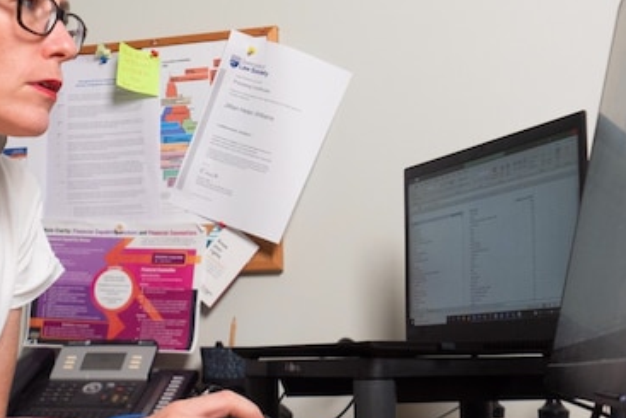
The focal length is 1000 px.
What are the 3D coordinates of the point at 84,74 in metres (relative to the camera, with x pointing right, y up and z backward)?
(-0.45, 0.27, -1.93)

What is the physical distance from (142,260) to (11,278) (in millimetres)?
557

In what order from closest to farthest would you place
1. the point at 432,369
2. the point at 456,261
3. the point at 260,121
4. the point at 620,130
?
the point at 620,130
the point at 432,369
the point at 456,261
the point at 260,121

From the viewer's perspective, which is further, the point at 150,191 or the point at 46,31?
the point at 150,191

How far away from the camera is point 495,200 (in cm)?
146

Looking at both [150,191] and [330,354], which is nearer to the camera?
[330,354]

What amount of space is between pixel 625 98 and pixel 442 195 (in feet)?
2.69

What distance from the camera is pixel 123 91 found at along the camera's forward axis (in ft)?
6.27

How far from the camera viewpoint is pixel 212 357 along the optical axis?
1.64 meters

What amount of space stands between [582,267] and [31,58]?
0.71m

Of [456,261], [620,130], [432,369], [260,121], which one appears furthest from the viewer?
[260,121]

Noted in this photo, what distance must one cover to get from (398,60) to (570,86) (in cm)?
30

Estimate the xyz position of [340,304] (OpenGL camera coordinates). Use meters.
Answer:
(0.05, -0.17, -1.80)

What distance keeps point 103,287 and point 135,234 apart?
116mm

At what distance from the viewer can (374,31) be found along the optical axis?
1835mm

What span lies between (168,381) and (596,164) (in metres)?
0.91

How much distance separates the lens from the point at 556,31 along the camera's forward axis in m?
1.77

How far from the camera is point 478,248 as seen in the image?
4.86 ft

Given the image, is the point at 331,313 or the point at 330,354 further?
the point at 331,313

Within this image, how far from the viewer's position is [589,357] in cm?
68

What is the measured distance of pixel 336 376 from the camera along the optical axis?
1.13 metres

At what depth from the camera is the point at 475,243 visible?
1487 mm

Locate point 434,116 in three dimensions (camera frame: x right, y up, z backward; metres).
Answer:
(0.21, 0.16, -1.79)
